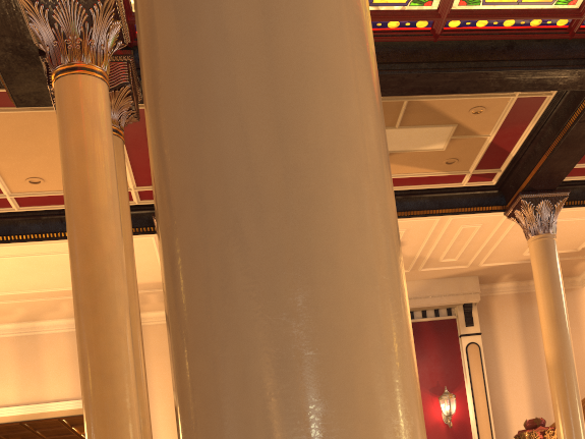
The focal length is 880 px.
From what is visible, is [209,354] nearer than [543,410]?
Yes

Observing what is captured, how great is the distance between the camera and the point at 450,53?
26.7 ft

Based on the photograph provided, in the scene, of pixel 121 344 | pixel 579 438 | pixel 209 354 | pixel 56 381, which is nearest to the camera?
pixel 209 354

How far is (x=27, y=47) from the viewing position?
7.37 m

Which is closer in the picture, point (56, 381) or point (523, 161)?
point (523, 161)

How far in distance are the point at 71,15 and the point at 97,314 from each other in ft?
6.67

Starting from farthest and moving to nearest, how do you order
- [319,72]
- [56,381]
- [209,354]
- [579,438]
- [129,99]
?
[56,381] → [579,438] → [129,99] → [319,72] → [209,354]

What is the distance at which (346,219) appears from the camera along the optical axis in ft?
4.01

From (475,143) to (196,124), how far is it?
923cm

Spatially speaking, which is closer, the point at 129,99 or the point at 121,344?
the point at 121,344

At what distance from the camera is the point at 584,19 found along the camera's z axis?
803 cm

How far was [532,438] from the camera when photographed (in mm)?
11047

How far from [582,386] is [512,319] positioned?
1.80 metres

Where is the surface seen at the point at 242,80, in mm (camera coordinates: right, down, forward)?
(-64, -175, 1268)

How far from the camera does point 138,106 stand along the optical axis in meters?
8.01

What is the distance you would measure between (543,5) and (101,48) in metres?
3.60

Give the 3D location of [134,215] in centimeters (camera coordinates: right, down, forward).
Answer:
(-181, 0, 1101)

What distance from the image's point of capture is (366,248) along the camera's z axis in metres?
1.22

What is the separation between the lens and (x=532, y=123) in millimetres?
9848

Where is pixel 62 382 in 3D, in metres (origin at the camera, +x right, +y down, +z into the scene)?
(-3.71, 2.66, 14.97)

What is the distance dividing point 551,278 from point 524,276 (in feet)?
17.2

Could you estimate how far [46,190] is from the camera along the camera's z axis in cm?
1042

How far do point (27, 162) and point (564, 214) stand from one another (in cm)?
730
